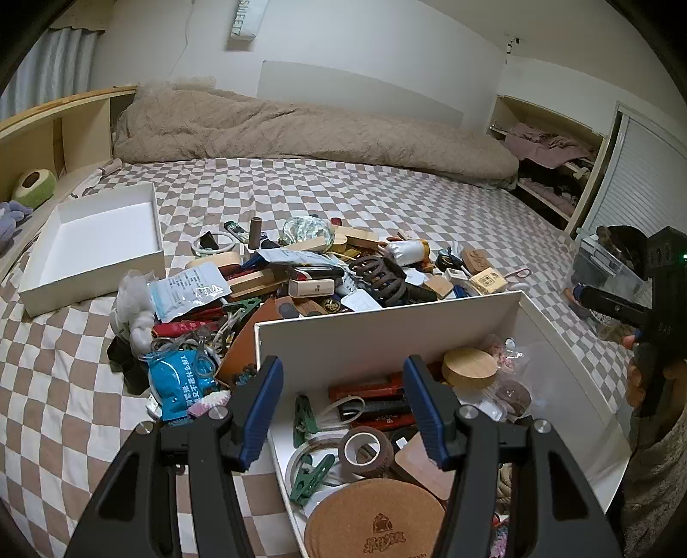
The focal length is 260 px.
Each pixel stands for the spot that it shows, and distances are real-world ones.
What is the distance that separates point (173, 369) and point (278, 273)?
6.80 inches

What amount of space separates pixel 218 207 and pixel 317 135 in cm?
56.6

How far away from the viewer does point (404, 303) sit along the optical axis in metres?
0.365

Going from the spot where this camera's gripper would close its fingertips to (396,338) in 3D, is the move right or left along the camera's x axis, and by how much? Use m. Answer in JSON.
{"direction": "right", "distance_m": 0.049}

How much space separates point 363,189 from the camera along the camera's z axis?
73.4cm

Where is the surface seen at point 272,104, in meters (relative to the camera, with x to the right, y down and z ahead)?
(-0.272, -0.752, 0.821)

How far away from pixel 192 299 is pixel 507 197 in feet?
4.750

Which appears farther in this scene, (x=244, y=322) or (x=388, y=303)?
(x=388, y=303)

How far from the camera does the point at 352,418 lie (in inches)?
9.14

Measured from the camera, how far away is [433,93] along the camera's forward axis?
106.9 centimetres

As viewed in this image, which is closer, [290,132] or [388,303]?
[388,303]

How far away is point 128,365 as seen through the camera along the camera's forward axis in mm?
195

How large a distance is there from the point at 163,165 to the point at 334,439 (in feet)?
3.033

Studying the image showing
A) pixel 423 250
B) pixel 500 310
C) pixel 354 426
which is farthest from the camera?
pixel 423 250

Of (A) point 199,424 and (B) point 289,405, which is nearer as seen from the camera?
(A) point 199,424

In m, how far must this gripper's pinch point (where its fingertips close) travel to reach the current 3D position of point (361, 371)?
0.124

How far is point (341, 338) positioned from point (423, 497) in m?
0.145

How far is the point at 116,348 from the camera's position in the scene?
0.654 ft

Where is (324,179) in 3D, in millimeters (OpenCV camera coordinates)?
(-48, -343, 735)

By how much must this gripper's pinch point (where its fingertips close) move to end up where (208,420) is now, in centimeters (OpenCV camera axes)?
(-4.2, 0.6, -6.1)

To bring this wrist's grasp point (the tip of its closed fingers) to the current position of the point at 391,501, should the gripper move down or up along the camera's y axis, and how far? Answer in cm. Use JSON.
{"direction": "down", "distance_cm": 11.6}

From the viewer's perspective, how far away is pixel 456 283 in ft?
1.504

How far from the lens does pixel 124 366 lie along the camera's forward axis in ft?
0.632

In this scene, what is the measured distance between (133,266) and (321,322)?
292 mm

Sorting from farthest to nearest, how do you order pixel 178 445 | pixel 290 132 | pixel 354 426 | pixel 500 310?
1. pixel 290 132
2. pixel 500 310
3. pixel 354 426
4. pixel 178 445

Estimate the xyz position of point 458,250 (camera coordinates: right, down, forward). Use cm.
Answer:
(24.8, -9.4, 51.3)

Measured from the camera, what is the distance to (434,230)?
634mm
